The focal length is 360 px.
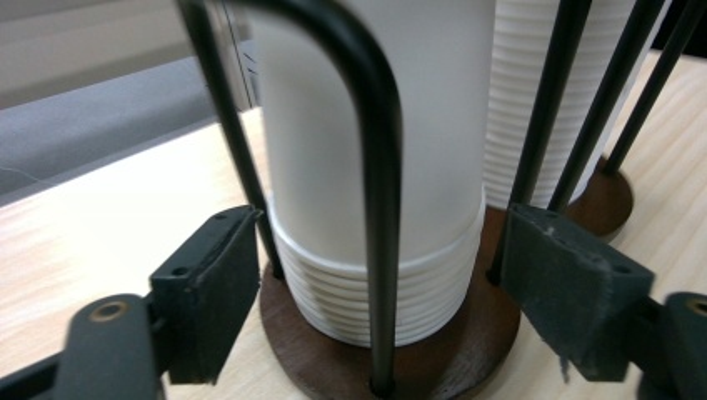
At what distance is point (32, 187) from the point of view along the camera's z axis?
126.2cm

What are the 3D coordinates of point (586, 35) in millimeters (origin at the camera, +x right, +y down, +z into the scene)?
(77, -55, 119)

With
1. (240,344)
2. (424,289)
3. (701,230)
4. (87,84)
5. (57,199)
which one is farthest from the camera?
(87,84)

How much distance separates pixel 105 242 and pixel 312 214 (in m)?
0.159

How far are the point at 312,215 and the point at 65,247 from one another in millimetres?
175

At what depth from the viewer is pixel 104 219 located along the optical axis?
211 millimetres

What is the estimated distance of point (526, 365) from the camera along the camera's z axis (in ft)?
0.434

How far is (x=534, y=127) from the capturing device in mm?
103

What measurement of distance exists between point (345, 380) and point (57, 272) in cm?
16.1

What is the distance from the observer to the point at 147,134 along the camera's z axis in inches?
58.60

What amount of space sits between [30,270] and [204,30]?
0.179m

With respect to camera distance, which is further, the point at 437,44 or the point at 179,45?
the point at 179,45

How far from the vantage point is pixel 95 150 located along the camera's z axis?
1.421 m

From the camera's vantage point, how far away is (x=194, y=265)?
0.222 ft

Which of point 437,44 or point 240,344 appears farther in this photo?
point 240,344

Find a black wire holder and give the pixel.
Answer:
(379, 207)

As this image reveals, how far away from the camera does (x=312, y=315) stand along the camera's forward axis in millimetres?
131

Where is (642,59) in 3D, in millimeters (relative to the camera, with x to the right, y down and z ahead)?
(109, -54, 135)
